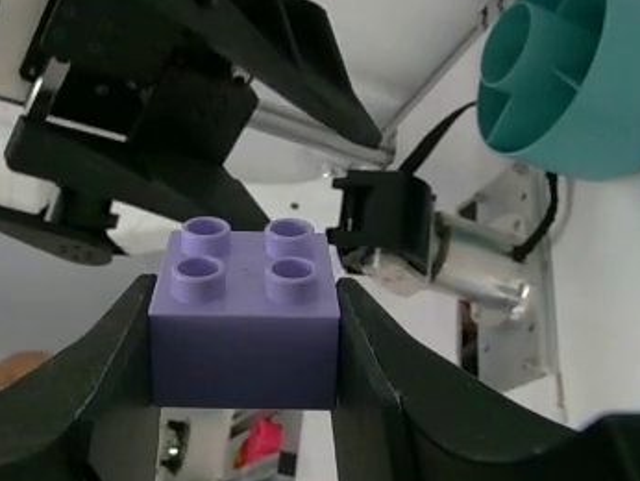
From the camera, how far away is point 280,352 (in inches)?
4.77

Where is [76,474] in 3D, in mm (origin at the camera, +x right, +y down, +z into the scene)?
(-23, 22, 69)

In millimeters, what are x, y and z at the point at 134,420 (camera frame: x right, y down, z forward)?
(-25, 24, 99)

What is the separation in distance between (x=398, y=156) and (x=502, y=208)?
28.7cm

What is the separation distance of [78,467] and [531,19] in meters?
0.48

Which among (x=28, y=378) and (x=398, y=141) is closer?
(x=28, y=378)

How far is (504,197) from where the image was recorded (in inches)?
26.35

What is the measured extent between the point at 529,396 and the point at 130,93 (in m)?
0.40

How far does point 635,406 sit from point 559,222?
16.9 cm

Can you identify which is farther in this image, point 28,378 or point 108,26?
point 108,26

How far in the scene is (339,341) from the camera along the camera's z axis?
0.398 feet

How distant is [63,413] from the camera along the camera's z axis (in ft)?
0.26

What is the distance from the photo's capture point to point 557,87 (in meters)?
0.50

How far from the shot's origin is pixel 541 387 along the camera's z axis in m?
0.56

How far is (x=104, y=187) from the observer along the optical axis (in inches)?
11.34

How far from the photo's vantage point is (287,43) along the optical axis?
27.3 centimetres

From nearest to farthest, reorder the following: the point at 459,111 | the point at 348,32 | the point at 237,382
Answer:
1. the point at 237,382
2. the point at 459,111
3. the point at 348,32

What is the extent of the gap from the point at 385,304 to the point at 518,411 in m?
0.77

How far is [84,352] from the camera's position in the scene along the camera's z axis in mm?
99

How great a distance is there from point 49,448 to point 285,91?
0.21m

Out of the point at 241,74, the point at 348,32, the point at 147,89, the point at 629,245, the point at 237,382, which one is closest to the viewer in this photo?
the point at 237,382

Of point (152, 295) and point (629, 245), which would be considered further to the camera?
point (629, 245)

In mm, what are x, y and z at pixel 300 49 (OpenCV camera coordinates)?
(-8, -76, 284)
